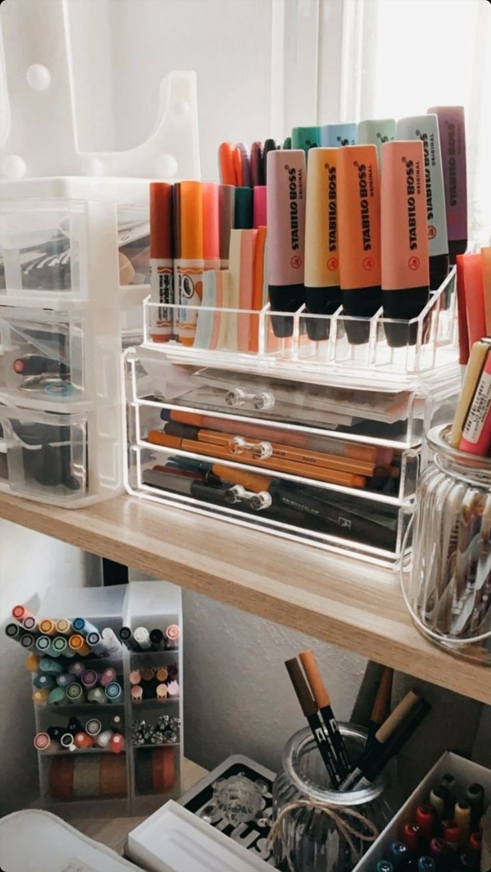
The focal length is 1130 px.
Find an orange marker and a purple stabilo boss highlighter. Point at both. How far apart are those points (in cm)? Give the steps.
Orange marker: at (261, 463), depth ~ 66.9 cm
Purple stabilo boss highlighter: at (454, 174), depth ~ 62.5 cm
Offset in the image plane ~ 19.4 cm
Depth offset = 66.9 - 62.5 = 4.4 cm
Distance = sqrt(offset in the image plane**2 + depth offset**2) = sqrt(19.4**2 + 4.4**2) = 19.9 cm
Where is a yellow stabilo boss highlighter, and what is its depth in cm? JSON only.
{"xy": [321, 240], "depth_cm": 61.9}
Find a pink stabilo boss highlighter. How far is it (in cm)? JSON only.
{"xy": [403, 239], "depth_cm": 59.1}
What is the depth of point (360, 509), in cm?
64.0
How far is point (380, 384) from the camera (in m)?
0.62
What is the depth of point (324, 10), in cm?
77.6
